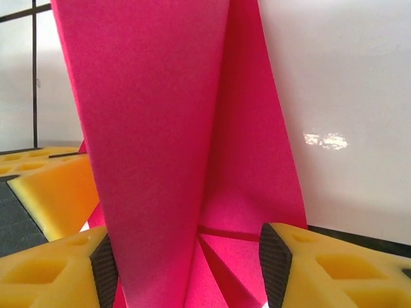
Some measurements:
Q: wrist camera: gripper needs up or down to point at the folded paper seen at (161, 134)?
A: Up
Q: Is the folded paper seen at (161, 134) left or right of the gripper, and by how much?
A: Left: 0.8 cm
